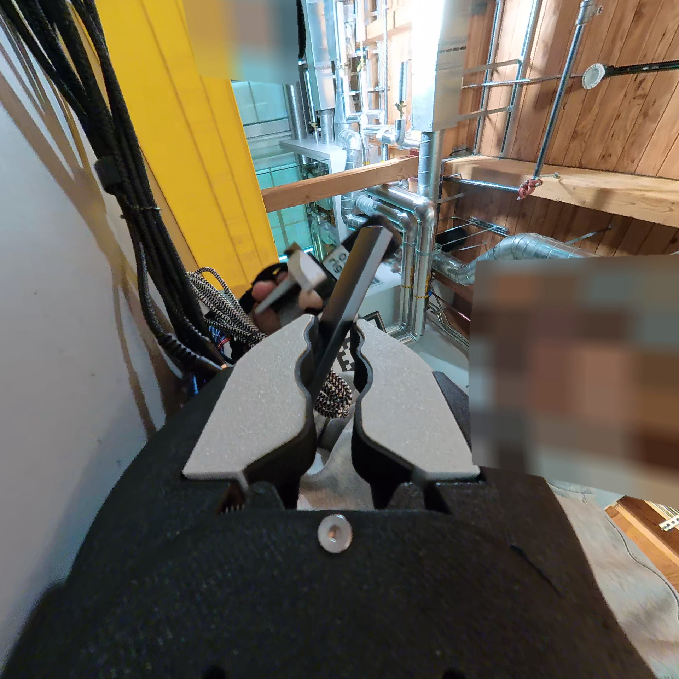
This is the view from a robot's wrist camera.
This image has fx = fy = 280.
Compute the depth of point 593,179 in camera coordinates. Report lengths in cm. 194.8 centimetres.
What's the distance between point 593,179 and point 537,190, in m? 0.322 metres.
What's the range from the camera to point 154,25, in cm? 23.6 centimetres.
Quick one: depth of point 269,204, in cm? 270.7 centimetres.
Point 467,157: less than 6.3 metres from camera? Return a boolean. True
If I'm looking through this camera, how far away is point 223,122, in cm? 28.6 centimetres.
